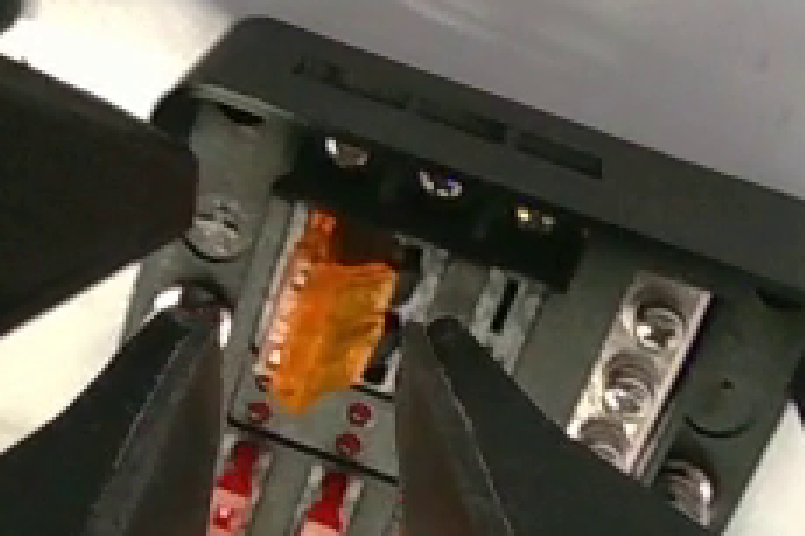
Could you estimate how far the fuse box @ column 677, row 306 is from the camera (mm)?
Its depth is about 164 millimetres.
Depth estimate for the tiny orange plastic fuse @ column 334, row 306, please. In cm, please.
Estimated at 16.6 centimetres.
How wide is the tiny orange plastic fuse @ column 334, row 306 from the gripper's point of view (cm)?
Close to 1.2 centimetres.
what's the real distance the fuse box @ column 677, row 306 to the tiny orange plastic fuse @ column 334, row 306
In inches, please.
I'd say 1.6 inches.
